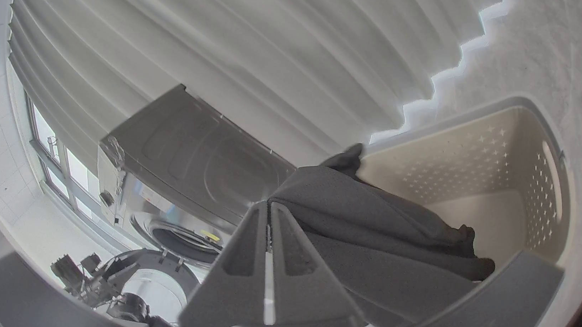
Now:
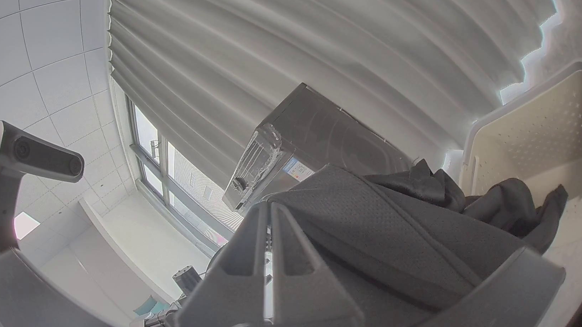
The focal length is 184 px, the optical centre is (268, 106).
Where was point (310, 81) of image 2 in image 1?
[190, 82]
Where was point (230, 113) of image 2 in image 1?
[116, 112]
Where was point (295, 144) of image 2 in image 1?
[142, 162]
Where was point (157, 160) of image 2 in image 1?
[57, 159]
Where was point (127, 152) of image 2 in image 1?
[27, 150]
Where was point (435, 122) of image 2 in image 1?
[327, 134]
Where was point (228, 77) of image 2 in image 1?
[113, 70]
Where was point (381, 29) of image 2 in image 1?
[272, 30]
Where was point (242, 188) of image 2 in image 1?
[108, 204]
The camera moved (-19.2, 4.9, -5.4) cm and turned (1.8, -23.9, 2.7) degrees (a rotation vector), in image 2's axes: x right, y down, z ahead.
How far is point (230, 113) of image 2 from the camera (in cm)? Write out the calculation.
Same point in image 1: (116, 112)
Lens distortion: too large to triangulate
Depth by eye ≈ 118.8 cm
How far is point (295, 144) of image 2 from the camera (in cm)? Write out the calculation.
Same point in image 1: (142, 162)
Lens distortion: too large to triangulate
Depth by eye ≈ 51.4 cm
